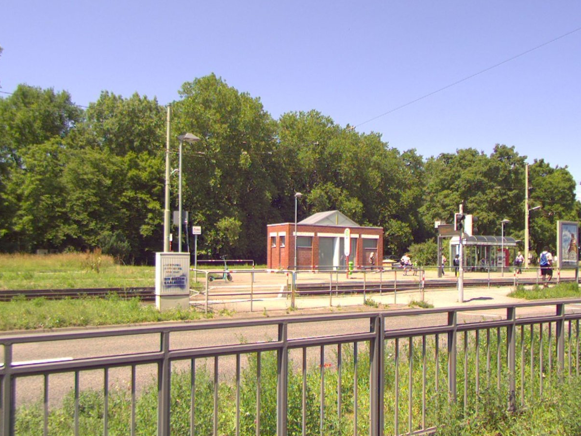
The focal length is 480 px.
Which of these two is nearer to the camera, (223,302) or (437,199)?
(223,302)

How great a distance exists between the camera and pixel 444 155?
228 feet

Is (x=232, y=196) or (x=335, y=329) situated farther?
(x=232, y=196)

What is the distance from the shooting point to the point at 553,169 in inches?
2942

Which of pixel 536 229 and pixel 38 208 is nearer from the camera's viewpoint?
pixel 38 208

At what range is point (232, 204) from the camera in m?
57.2

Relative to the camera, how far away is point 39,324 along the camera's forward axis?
30.4 feet

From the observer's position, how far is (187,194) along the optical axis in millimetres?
57818

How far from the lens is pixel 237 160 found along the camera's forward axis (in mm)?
57005

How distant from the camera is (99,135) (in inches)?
2286

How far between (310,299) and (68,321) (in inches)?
274

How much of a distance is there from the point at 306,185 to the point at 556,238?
5743 cm

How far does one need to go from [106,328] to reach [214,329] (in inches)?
89.3

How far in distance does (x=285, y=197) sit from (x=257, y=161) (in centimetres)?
639

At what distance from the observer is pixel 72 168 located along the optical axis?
48.4 meters

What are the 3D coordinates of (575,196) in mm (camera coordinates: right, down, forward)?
(43961, -3076, 74836)

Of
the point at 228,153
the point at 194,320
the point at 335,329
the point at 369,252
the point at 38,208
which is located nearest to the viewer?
the point at 335,329

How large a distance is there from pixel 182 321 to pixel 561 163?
80.0 m

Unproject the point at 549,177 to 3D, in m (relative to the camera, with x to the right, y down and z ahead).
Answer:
(35.45, -5.18, 66.54)

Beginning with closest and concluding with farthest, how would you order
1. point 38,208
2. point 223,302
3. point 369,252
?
1. point 223,302
2. point 369,252
3. point 38,208

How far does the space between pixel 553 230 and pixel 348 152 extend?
51099 mm

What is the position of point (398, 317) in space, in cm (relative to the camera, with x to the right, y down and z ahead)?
(268, 239, 1183)

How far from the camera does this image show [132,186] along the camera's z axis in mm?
52120
